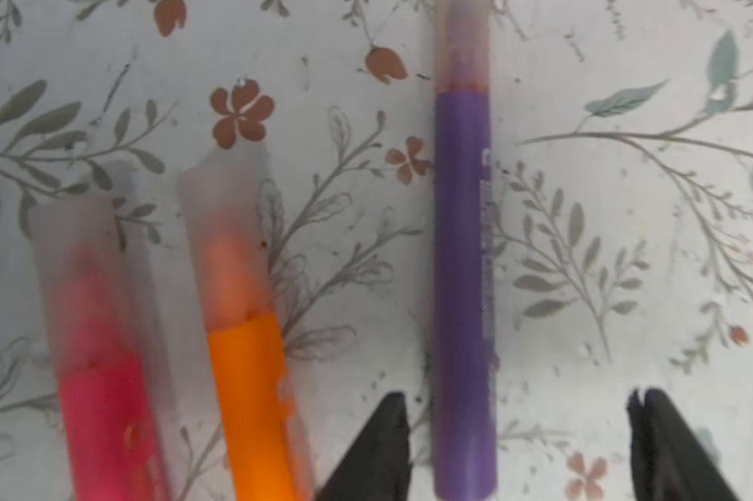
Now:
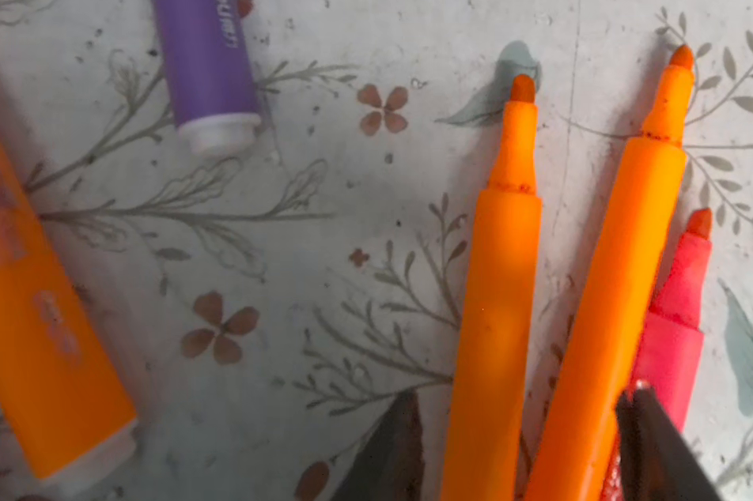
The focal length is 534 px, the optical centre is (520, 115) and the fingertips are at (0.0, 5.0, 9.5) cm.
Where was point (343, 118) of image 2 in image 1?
[553, 481]
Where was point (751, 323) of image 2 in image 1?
out of view
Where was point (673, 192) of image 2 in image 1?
out of view
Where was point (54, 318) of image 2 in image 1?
out of view
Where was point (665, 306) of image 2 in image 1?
out of view
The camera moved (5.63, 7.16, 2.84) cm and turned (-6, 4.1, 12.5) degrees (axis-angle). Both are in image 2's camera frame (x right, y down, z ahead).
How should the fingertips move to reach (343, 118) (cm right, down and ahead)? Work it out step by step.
Match in image 1: (553, 481)
Lens distortion: small, but non-square pixels can throw off triangulation
Estimated depth ≈ 12.1 cm
Right of the camera = (x − centre x) × depth ÷ focal length = (343 − 520) × 12.1 ÷ 534 = -4.0 cm
Down from the camera = (y − centre y) × depth ÷ focal length = (118 − 115) × 12.1 ÷ 534 = 0.1 cm
From the fingertips = (right, down, depth) − fingertips = (-4.0, 0.1, 12.1) − (0.0, 5.0, 9.5) = (-4.0, -4.9, 2.6) cm
If I closed now, would that point be between the fingertips? no
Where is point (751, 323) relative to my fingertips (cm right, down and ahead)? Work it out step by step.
Match in image 1: out of view, so can't triangulate
Estimated depth ≈ 13.9 cm
Right of the camera ≈ 6.0 cm
Down from the camera ≈ 5.1 cm
From the fingertips = (right, down, depth) − fingertips = (6.0, 5.1, 13.9) − (0.0, 5.0, 9.5) = (6.0, 0.1, 4.4) cm
If I closed now, would that point be between the fingertips? no
